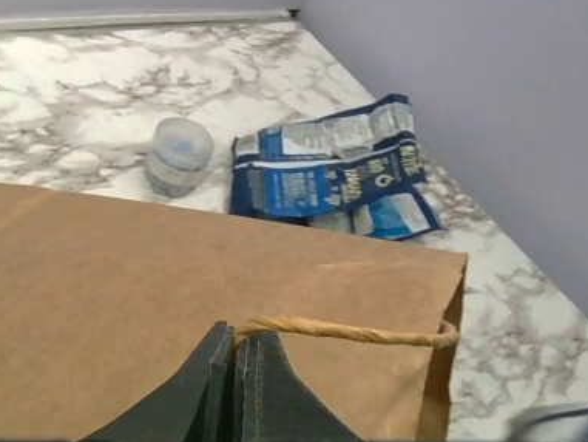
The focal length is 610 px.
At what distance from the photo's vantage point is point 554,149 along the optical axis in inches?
31.61

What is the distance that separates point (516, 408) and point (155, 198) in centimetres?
42.3

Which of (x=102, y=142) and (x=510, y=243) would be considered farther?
(x=510, y=243)

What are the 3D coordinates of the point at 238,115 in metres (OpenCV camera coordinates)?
(-0.068, -0.127, 0.742)

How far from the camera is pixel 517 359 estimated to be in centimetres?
67.0

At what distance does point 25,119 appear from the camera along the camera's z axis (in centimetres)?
58.1

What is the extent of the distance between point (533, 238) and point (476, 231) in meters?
0.102

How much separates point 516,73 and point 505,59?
24mm

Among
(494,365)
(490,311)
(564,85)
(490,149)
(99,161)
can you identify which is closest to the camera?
(99,161)

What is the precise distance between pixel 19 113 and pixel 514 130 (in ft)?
2.025

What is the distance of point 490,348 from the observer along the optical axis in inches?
26.01

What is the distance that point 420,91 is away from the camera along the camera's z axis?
36.14 inches

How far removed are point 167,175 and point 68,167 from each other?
92 millimetres

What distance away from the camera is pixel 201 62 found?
2.570 feet

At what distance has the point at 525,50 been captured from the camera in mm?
802

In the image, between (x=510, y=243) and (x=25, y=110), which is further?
(x=510, y=243)

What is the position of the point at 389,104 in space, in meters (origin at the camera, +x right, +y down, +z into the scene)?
(0.103, -0.126, 0.671)

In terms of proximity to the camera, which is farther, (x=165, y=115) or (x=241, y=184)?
(x=165, y=115)

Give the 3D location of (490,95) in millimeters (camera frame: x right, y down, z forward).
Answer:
(267, -170, 847)

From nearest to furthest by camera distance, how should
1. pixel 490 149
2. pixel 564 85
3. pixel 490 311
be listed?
pixel 490 311 → pixel 564 85 → pixel 490 149

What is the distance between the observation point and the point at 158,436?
7.6 centimetres

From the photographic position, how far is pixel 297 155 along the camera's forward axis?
651 millimetres

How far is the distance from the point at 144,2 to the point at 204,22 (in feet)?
0.294
